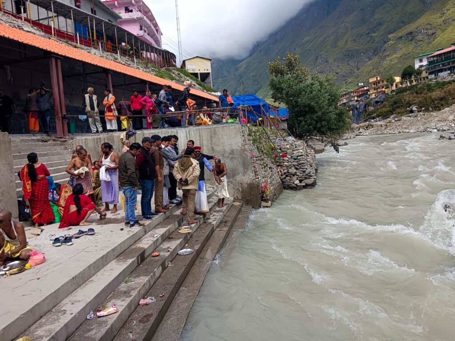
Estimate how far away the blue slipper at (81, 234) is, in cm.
495.7
